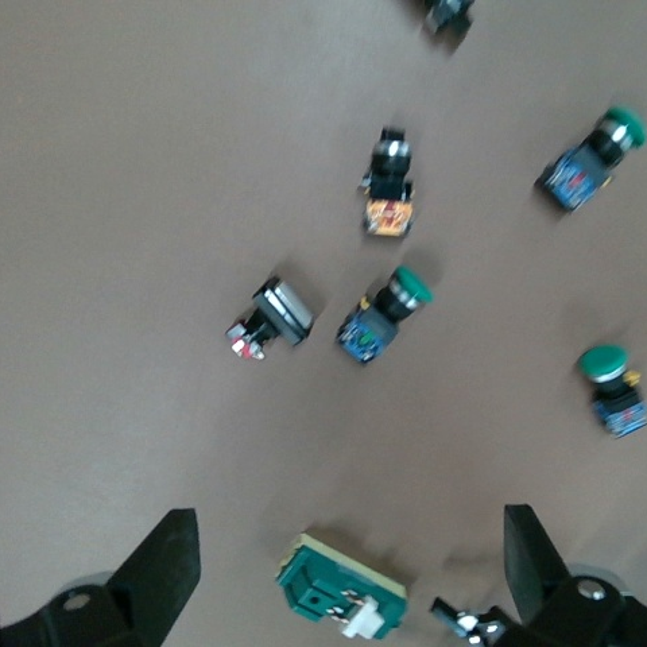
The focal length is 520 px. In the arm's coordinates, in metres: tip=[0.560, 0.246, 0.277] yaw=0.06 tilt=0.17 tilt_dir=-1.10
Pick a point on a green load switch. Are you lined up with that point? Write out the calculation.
Green load switch: pixel (324, 582)
Where the gripper would land: (345, 309)
Offset right in the image ≈ -0.027 m
Offset up in the image ≈ -0.231 m
Image right, in the arm's axes = (cos(yaw), sin(yaw)) = (cos(0.06), sin(0.06)) = (0.998, 0.060)
Image up, in the arm's axes = (-sin(yaw), cos(yaw)) = (-0.060, 0.998)
Move = offset right × image right + offset up × image up = -0.027 × (0.998, 0.060) + (-0.231) × (-0.060, 0.998) = (-0.013, -0.232) m
Goal = tip + move = (0.560, 0.246) + (-0.013, -0.232) = (0.547, 0.014) m
Distance to move = √((-0.013)² + (-0.232)²) = 0.232 m
Lined up (within 0.02 m)? 0.232 ≥ 0.02, so no
